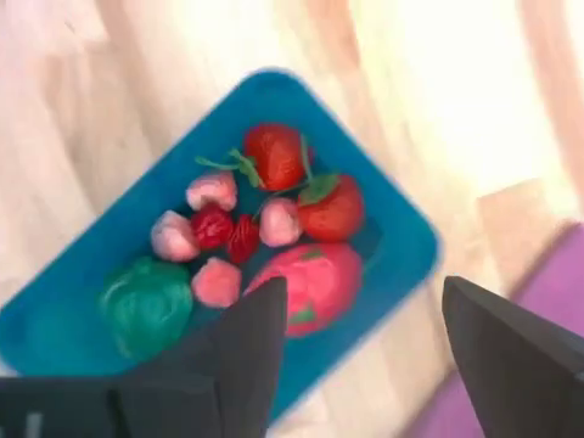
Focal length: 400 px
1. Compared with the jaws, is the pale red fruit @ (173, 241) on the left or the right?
Going by the photo, left.
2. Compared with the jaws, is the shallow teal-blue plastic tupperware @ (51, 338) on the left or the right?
Going by the photo, left.
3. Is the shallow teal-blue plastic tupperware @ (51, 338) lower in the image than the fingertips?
Yes.
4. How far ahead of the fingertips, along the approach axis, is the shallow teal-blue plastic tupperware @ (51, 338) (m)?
Around 0.091 meters to go.
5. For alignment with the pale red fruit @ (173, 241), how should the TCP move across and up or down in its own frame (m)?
The in-plane displacement from the gripper axis to the pale red fruit @ (173, 241) amounts to 0.093 meters to the left and 0.026 meters down.
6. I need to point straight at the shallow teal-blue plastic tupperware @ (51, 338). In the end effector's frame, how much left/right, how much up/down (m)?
You'd move 0.173 meters to the left and 0.088 meters down.
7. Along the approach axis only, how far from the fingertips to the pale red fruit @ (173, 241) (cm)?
Around 9.1 centimeters to go.
